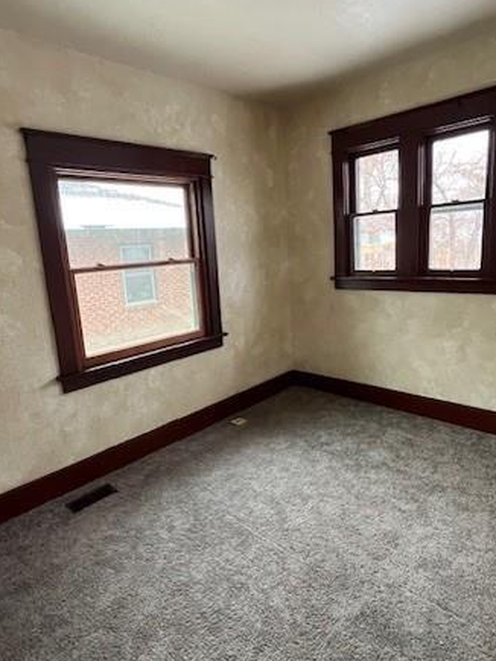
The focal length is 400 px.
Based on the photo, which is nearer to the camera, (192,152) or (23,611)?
(23,611)

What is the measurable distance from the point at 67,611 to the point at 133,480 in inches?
37.0

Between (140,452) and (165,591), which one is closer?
(165,591)

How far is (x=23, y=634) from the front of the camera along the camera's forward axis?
156 cm

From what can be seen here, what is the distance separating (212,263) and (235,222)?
1.46ft

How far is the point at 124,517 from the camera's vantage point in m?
2.22

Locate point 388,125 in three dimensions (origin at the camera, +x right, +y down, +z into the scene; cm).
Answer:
(105, -154, 295)

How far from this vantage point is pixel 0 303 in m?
2.13

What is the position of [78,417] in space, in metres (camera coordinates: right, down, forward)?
(-1.08, 0.55, 2.49)

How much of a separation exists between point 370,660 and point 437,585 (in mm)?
467

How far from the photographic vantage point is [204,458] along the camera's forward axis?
110 inches

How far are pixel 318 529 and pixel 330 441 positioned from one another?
934 mm

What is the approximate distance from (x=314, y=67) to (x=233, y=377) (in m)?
2.46

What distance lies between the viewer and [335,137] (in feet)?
10.7

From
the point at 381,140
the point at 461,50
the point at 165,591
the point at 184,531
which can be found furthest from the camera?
the point at 381,140

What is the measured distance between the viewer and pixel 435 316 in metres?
3.01

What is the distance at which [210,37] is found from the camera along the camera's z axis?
223cm

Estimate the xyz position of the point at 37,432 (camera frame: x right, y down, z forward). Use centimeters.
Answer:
(-126, 60, 233)

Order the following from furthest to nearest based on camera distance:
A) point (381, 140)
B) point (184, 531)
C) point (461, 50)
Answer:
point (381, 140) → point (461, 50) → point (184, 531)

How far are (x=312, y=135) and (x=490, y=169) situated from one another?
1.46 metres

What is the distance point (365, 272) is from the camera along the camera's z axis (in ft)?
11.1

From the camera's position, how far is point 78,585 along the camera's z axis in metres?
1.77

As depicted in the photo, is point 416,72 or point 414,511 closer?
point 414,511
